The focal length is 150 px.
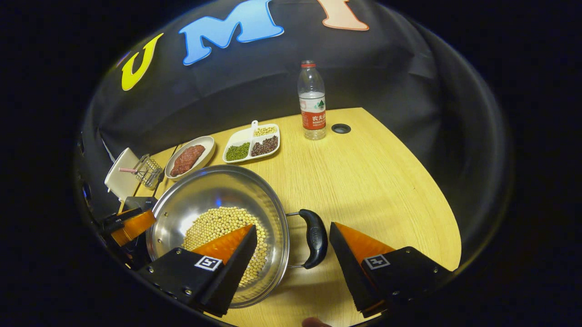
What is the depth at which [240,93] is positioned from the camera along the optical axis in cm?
40.8

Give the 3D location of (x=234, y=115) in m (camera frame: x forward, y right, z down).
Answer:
(0.469, -0.205, -0.210)

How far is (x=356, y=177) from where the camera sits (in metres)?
0.259

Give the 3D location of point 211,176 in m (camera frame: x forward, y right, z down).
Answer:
(0.233, -0.144, 0.020)

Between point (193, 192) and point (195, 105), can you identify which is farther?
point (195, 105)

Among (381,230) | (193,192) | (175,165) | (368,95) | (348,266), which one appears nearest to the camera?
(348,266)

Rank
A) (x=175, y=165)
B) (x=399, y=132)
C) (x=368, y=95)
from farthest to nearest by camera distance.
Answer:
1. (x=399, y=132)
2. (x=368, y=95)
3. (x=175, y=165)

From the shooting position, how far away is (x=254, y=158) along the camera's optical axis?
356mm

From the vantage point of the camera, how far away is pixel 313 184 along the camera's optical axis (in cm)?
27.0

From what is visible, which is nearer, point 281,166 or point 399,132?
point 281,166

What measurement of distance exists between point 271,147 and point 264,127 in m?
0.129

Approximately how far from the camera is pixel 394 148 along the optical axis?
0.294 metres

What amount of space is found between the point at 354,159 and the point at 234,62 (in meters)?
0.465

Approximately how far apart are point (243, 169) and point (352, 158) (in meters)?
0.223

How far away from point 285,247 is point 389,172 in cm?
25.1

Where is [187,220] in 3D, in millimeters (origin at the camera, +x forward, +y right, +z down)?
(219, -210, 122)

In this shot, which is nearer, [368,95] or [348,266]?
[348,266]

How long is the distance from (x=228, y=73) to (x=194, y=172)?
365 mm

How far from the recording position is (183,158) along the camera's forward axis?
37.4 cm

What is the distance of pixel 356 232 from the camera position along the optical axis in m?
0.113

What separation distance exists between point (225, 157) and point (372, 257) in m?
0.386

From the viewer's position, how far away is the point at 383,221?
0.183 meters

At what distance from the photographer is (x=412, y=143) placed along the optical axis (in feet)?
1.844
